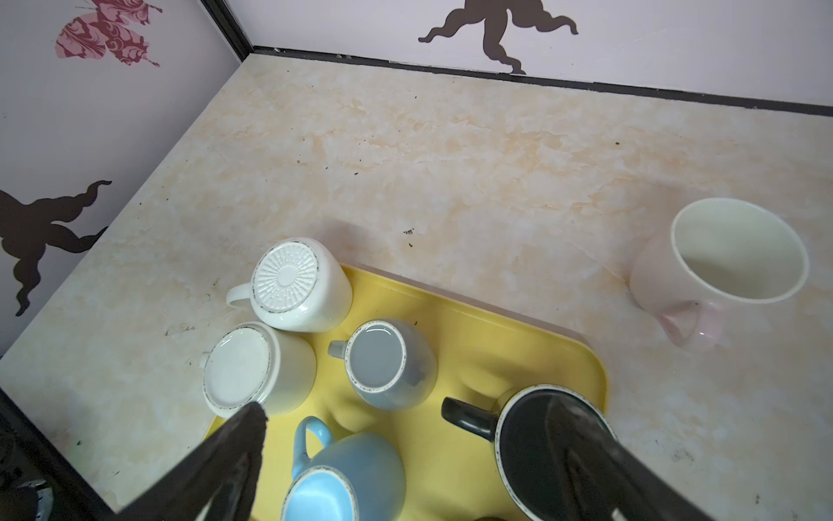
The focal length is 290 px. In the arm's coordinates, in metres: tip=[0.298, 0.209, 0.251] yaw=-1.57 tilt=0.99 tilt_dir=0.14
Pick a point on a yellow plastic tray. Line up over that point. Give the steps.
Yellow plastic tray: pixel (496, 353)
Where the gripper would land: (448, 423)
Gap right in the image ~ 0.050 m
Gap up in the image ~ 0.062 m
Image right, in the arm's axes = (cos(yaw), sin(yaw)) = (cos(-1.57), sin(-1.57)) = (0.001, -1.000)
Image up, in the arm's axes = (-sin(yaw), cos(yaw)) = (1.000, 0.001)
Move = gap right * image right + gap up * image up = 0.050 * (0.001, -1.000) + 0.062 * (1.000, 0.001) = (0.062, -0.050) m
New position = tip + move = (0.298, 0.209) + (0.062, -0.050) = (0.360, 0.159) m
Length of the move = sqrt(0.062**2 + (-0.050)**2) = 0.080 m
Lined up already (within 0.02 m)? 0.080 >= 0.02, so no
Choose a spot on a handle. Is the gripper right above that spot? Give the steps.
Handle: pixel (310, 424)
Where the gripper would land: (448, 423)
Gap right in the image ~ -0.140 m
Gap up in the image ~ -0.002 m
Image right, in the arm's axes = (cos(yaw), sin(yaw)) = (cos(-1.57), sin(-1.57)) = (0.001, -1.000)
Image up, in the arm's axes = (-sin(yaw), cos(yaw)) = (1.000, 0.001)
Move = gap right * image right + gap up * image up = -0.140 * (0.001, -1.000) + (-0.002) * (1.000, 0.001) = (-0.002, 0.140) m
New position = tip + move = (0.298, 0.209) + (-0.002, 0.140) = (0.296, 0.349) m
Length of the move = sqrt((-0.002)**2 + 0.140**2) = 0.140 m
Lined up (within 0.02 m)? 0.140 >= 0.02, so no
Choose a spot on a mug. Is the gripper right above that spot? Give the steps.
Mug: pixel (727, 257)
Where the gripper would land: (448, 423)
Gap right in the image ~ 0.261 m
Gap up in the image ~ 0.125 m
Image right, in the arm's axes = (cos(yaw), sin(yaw)) = (cos(-1.57), sin(-1.57)) = (0.001, -1.000)
Image up, in the arm's axes = (-sin(yaw), cos(yaw)) = (1.000, 0.001)
Move = gap right * image right + gap up * image up = 0.261 * (0.001, -1.000) + 0.125 * (1.000, 0.001) = (0.125, -0.261) m
New position = tip + move = (0.298, 0.209) + (0.125, -0.261) = (0.423, -0.052) m
Length of the move = sqrt(0.125**2 + (-0.261)**2) = 0.289 m
Lined up (within 0.02 m)? 0.289 >= 0.02, so no
